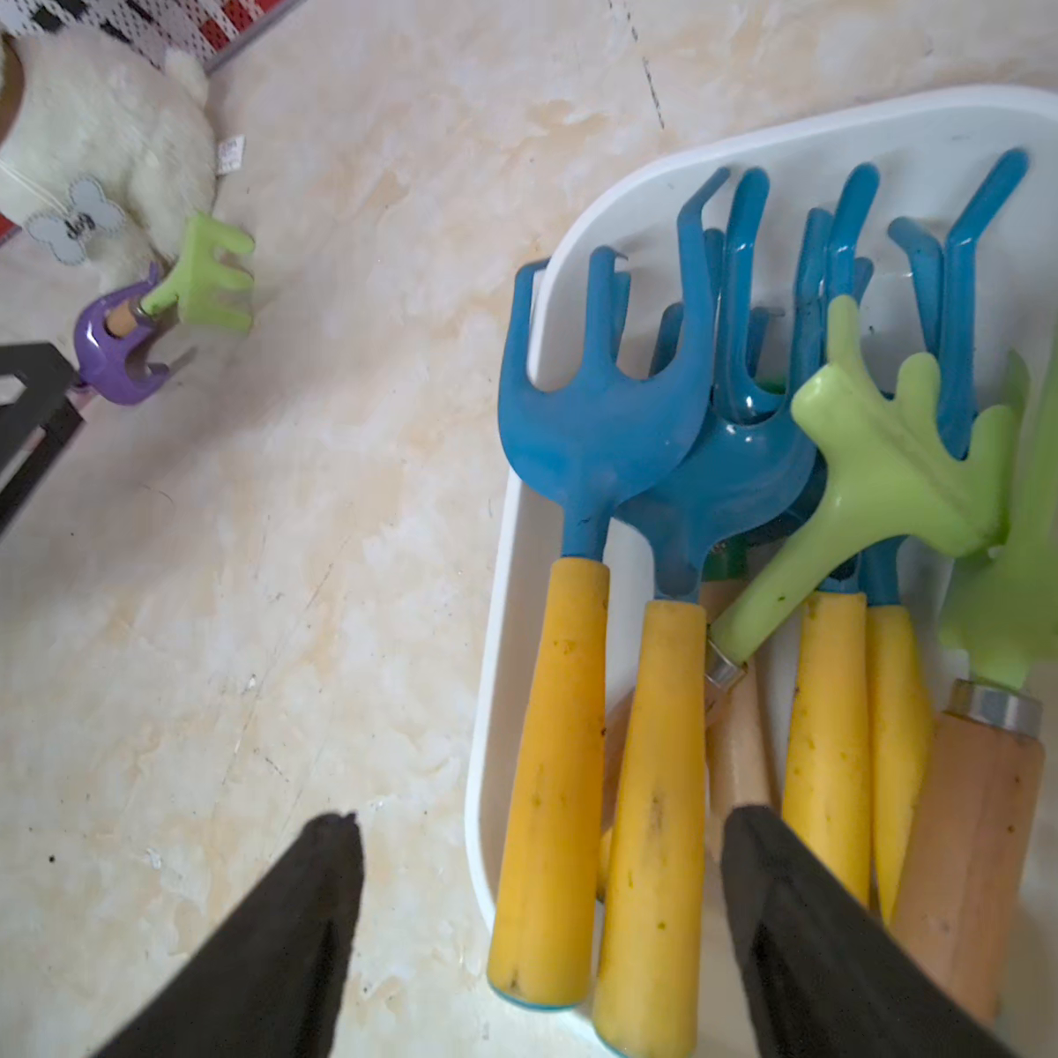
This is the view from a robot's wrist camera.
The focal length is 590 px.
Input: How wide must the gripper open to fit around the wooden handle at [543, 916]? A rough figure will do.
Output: 22 mm.
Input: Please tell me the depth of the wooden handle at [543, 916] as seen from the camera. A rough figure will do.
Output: 139 mm.
